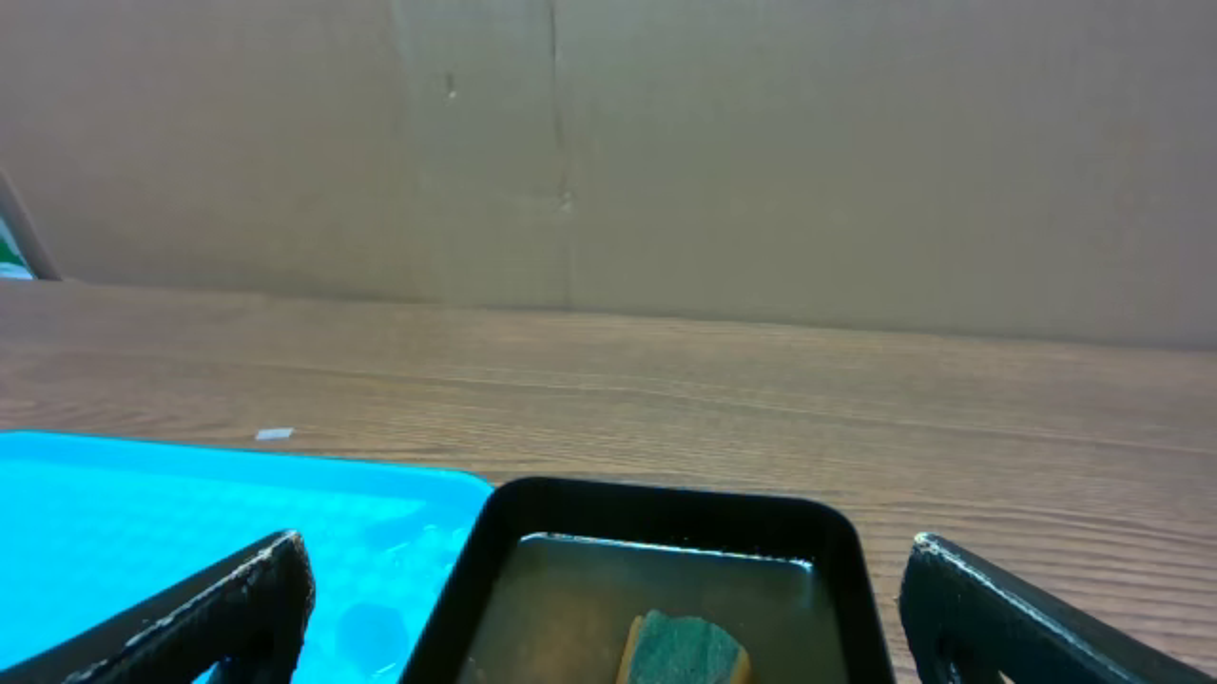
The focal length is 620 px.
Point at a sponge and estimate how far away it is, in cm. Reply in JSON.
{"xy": [681, 652], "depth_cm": 25.4}
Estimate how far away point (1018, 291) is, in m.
0.57
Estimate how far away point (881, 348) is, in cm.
56.4
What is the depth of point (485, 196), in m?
0.62
